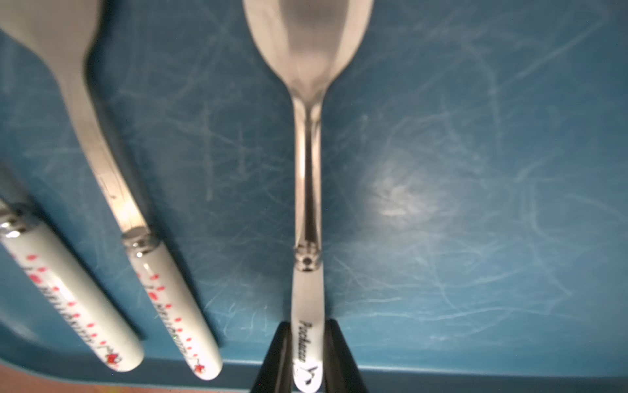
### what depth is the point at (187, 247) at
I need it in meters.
0.080 meters

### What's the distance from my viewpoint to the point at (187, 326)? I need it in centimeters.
8.9 centimeters

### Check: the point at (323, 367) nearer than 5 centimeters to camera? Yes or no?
no

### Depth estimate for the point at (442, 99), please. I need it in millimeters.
52 millimeters

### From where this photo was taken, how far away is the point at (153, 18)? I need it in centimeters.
4.5 centimeters

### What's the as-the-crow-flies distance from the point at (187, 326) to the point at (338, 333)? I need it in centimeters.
6.1 centimeters

